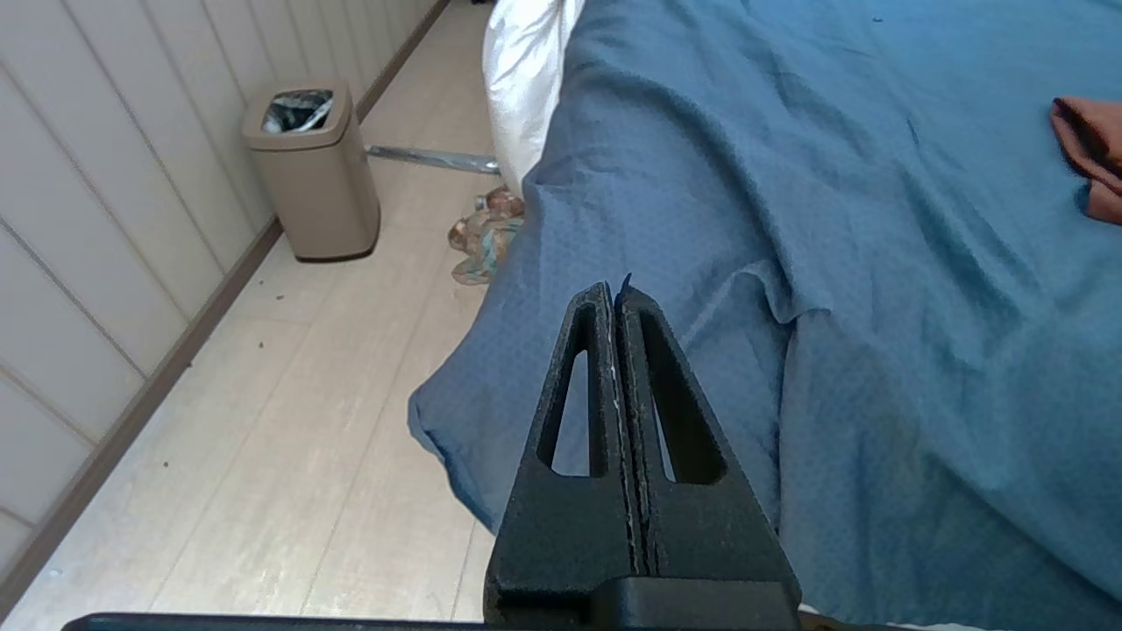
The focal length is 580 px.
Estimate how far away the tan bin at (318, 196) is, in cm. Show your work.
Real span ≈ 33.9 cm
Edges: (287, 82), (336, 260)
Span in pixels = sqrt((336 - 287)^2 + (260 - 82)^2) = 185 px
Depth = focal length * real span / span in pixels = 580 * 33.9 / 185 = 106.3 cm
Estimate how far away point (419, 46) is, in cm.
173.9
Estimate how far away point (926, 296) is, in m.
0.343
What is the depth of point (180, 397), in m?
0.950
